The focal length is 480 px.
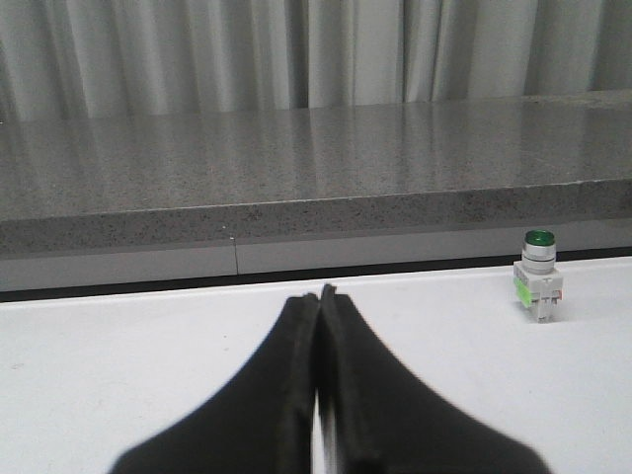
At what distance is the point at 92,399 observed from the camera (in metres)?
0.383

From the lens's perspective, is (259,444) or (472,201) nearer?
(259,444)

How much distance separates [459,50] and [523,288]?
0.813 metres

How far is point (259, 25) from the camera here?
1053 mm

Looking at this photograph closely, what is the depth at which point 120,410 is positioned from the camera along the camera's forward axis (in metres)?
0.371

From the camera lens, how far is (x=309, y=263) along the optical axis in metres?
0.551

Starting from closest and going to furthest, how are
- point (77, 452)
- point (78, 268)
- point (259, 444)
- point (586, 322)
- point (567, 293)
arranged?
point (259, 444) < point (77, 452) < point (586, 322) < point (567, 293) < point (78, 268)

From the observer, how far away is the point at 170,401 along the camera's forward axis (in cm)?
37.7

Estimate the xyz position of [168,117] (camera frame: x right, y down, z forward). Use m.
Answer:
(-0.329, -0.218, 1.078)

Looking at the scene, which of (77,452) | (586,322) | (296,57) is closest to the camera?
(77,452)

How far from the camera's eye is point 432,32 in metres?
1.060

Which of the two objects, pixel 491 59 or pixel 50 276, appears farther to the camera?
pixel 491 59

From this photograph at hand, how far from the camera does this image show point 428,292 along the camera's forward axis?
50.7 cm

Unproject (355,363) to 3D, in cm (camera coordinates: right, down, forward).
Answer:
(0.7, 2.6, 8.4)

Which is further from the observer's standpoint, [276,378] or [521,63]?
[521,63]

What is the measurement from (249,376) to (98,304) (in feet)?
1.620

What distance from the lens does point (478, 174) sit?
562mm

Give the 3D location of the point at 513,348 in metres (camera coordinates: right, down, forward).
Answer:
(0.168, 0.114, 0.417)

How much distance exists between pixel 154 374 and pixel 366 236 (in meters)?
0.257

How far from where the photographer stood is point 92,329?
18.66 inches

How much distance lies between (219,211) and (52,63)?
2.735ft

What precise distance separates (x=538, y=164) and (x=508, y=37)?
64.9cm

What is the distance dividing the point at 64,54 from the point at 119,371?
0.910m
